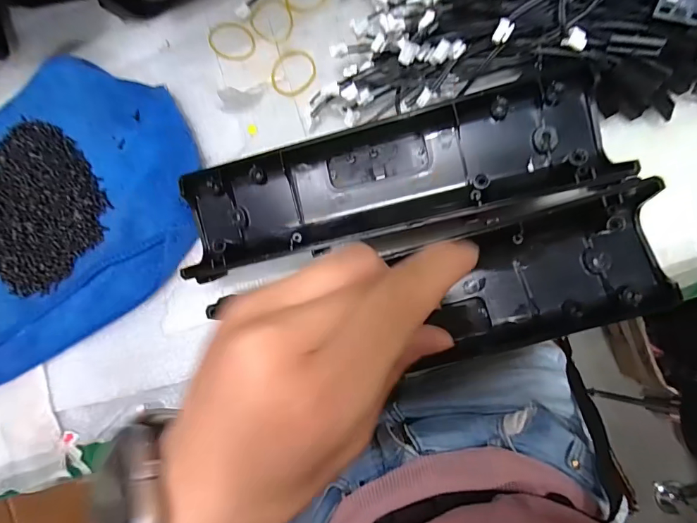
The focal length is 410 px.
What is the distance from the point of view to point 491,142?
0.238 meters

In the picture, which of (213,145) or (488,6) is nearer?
(488,6)

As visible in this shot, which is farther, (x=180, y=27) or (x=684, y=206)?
(x=180, y=27)

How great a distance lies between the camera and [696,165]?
0.233 meters

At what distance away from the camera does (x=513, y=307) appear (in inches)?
9.24

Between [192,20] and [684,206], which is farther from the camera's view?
[192,20]

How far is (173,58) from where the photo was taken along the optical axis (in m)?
0.281

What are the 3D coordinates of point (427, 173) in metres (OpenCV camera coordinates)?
(0.047, -0.053, 0.244)

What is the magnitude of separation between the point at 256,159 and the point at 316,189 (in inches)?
1.65

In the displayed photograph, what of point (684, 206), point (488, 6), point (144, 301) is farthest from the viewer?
point (144, 301)

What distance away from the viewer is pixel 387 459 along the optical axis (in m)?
0.371

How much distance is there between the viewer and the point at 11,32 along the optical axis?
29.9cm

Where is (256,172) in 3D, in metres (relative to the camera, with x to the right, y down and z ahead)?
(-0.057, -0.056, 0.255)

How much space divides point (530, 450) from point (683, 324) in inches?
25.84

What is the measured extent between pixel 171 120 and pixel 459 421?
0.352 meters

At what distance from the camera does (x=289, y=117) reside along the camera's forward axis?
270 millimetres

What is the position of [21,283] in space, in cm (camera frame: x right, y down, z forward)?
(-22.7, 1.5, 28.2)

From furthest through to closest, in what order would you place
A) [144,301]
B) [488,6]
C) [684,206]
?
[144,301] → [684,206] → [488,6]

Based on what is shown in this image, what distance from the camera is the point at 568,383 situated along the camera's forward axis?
439 mm

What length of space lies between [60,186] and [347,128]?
0.199m

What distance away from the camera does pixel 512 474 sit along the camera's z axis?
1.051 feet

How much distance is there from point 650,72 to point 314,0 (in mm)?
202

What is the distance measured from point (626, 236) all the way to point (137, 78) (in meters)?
0.327
